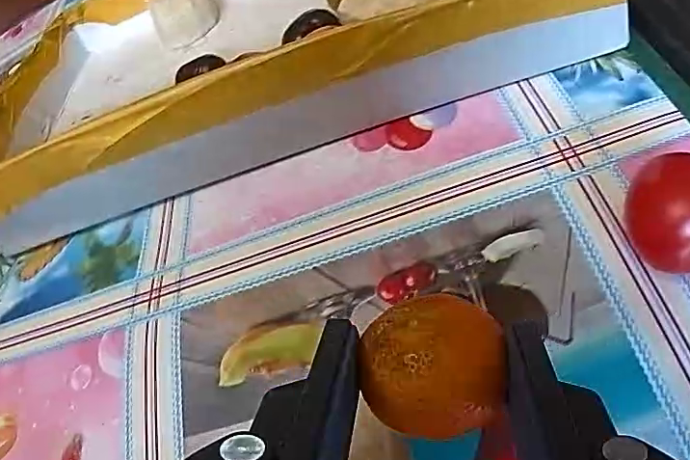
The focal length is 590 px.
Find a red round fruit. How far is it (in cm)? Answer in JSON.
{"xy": [682, 206], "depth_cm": 13.2}
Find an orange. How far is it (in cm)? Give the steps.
Position in the image: (431, 359)
Endpoints: (431, 294), (431, 439)
Size in pixels = 439 - 294 = 145 px
Actual size: about 3.0 cm
Depth = focal length * actual size / size in pixels = 590 * 3.0 / 145 = 12.2 cm
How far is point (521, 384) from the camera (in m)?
0.10
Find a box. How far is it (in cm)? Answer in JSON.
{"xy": [88, 137], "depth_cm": 18.6}
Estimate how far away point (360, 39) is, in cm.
18.6
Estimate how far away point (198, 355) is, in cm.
16.6
